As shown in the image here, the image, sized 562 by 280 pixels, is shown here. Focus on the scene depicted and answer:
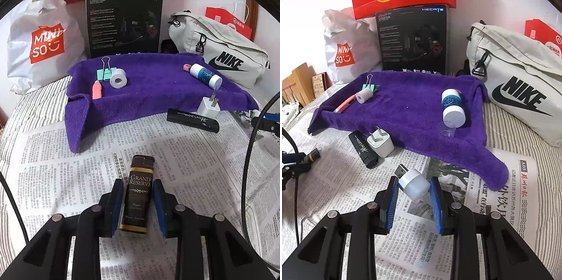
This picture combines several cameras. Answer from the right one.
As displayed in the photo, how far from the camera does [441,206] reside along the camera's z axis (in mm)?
75

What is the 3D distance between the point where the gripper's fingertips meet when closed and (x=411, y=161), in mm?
54

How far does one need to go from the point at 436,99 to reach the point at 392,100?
0.10 m

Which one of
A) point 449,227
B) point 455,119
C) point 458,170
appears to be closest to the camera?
point 449,227

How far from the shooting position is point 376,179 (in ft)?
0.53

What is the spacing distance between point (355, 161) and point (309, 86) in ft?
2.83

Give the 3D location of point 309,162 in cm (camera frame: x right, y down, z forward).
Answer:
(-19.5, 3.7, 16.6)

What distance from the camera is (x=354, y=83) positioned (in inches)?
12.41

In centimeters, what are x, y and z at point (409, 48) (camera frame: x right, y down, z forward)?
(-3.3, -27.0, 32.3)

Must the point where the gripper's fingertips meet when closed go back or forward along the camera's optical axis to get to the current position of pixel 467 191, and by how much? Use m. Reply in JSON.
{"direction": "forward", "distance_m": 0.020}

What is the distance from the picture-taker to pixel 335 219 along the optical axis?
5.4 cm

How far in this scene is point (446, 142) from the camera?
0.15m

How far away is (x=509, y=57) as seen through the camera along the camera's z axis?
0.641ft

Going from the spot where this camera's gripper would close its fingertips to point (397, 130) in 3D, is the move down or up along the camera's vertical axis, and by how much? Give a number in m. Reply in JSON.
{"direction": "up", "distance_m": 0.055}

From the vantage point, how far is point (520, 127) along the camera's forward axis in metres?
0.23

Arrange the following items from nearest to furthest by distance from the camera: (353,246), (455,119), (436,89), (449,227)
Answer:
(353,246) → (449,227) → (455,119) → (436,89)

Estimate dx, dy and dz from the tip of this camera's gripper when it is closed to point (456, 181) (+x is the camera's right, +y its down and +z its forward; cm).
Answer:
(5.1, 0.8, 3.0)

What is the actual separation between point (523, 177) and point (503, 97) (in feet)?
0.57

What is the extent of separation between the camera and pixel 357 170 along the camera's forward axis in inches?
6.65

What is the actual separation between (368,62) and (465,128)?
0.37 metres

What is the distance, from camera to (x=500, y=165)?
135 millimetres

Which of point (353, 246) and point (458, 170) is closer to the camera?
point (353, 246)

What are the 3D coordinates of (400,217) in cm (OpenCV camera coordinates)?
(-2.3, 8.5, 12.7)

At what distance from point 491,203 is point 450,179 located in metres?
0.06

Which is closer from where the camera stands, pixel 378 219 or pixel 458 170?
pixel 378 219

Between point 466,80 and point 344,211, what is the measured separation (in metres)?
0.34

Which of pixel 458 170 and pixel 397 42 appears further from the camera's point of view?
pixel 397 42
